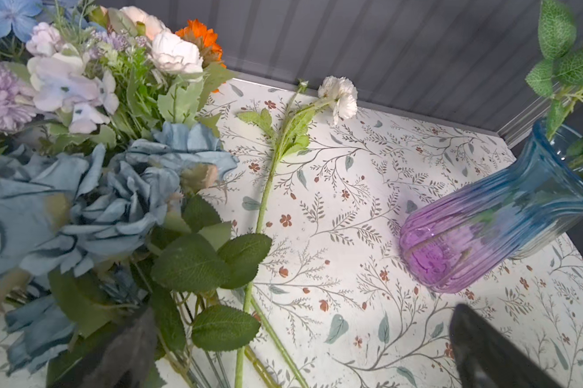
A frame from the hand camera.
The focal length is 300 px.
Does a leftward nudge carry the purple-blue vase away from the centre or toward the centre of the image?
Answer: Toward the centre
From the camera's view, which way would the purple-blue vase have to be slid to move it away from the gripper, left or right?
Answer: Right
A time-of-flight sensor at the camera times light round trips. Which gives the longer round trip: the green leaf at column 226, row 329 or the purple-blue vase?
Answer: The purple-blue vase
Suppose someone insists the green leaf is not farther from the camera than the purple-blue vase. Are they wrong or right?
Answer: Right
